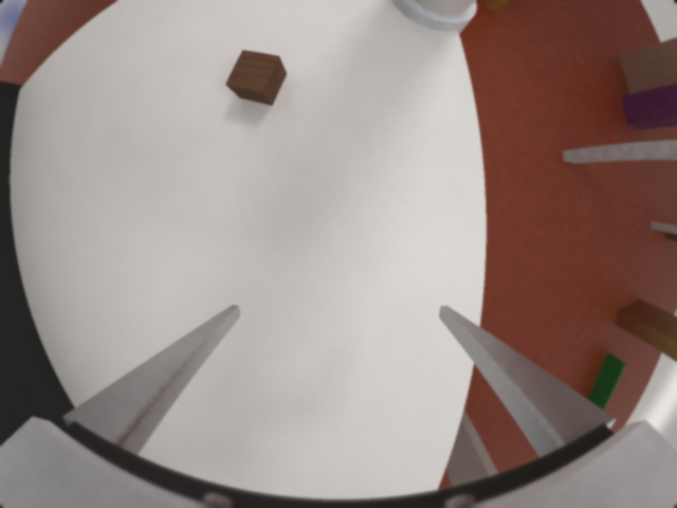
> Need depth of the spot at (x=180, y=164) from the camera. Answer in cm. Number only.
20.7
> For this image, determine the depth of the cube at pixel (x=257, y=76). Answer in cm. Number only.
16.2
> Can you estimate how far the cube at pixel (x=257, y=76) is from the spot at (x=307, y=8)? Answer in cm. Number only.
10.9
> How far back from the lens is the spot at (x=307, y=8)? Answer in cm. Number only.
17.4
> Tell me how far into the scene the spot at (x=545, y=139) sits, measured from the camera. Answer in cm. Number only.
95.3
> Estimate depth: the spot at (x=567, y=199). Answer in cm. Number only.
101.4
> From the camera, how far is the spot at (x=383, y=166)? Answer in cm. Number only.
20.9
